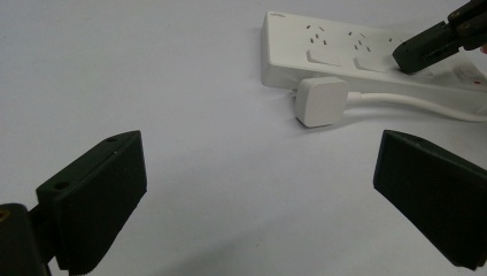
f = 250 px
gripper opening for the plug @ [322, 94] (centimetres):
4
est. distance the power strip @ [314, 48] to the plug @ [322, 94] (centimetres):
6
